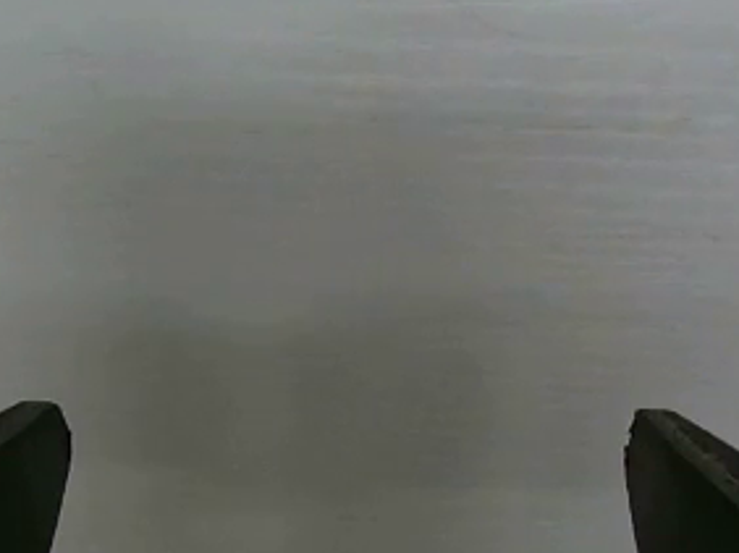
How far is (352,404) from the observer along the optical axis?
0.724 feet

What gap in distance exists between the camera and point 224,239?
0.208 metres

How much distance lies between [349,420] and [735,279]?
0.280 feet

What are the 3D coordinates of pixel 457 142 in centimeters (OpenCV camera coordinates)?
(1.7, -2.6, 19.9)

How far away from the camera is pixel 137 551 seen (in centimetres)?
23.6

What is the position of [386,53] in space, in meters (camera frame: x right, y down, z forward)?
(0.003, -0.041, 0.193)

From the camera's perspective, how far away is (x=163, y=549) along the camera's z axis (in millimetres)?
236

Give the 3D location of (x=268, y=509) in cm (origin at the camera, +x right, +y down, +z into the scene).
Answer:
(-2.3, 5.3, 23.1)

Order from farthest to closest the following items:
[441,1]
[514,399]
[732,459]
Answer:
[514,399] → [441,1] → [732,459]

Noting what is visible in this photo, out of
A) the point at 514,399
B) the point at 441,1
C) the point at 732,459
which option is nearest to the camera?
the point at 732,459

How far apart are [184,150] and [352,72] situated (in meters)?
0.036

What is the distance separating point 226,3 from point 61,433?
8.5 cm

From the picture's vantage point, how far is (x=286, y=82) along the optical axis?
19.6cm

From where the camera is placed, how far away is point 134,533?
0.769ft

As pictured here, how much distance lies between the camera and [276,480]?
0.748 feet

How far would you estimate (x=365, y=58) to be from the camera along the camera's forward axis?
194 millimetres

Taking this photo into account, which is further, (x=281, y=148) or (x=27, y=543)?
(x=281, y=148)

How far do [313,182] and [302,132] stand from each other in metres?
0.010

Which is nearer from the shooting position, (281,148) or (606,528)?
(281,148)

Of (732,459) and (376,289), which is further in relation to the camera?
(376,289)

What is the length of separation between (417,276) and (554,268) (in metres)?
0.028

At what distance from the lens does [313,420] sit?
0.729 ft
